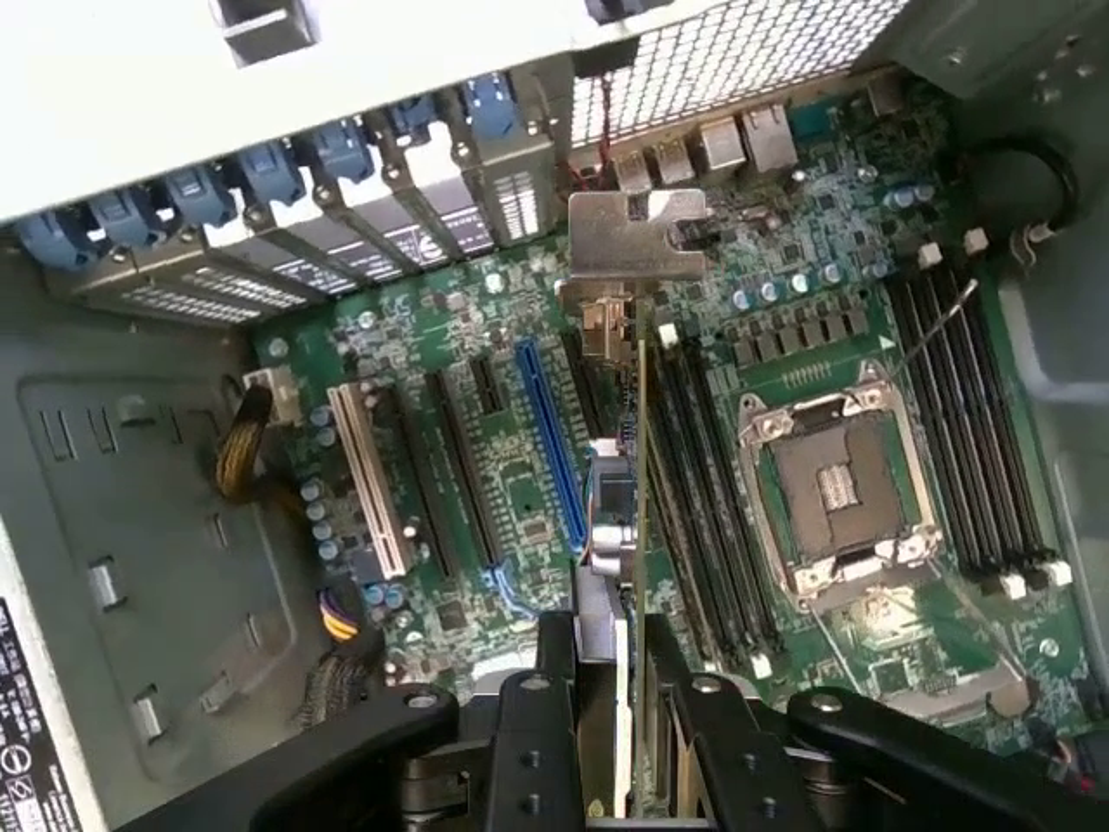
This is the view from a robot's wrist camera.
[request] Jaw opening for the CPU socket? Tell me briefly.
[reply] Something like 77 mm.
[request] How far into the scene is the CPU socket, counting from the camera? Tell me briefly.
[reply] Somewhere near 301 mm.
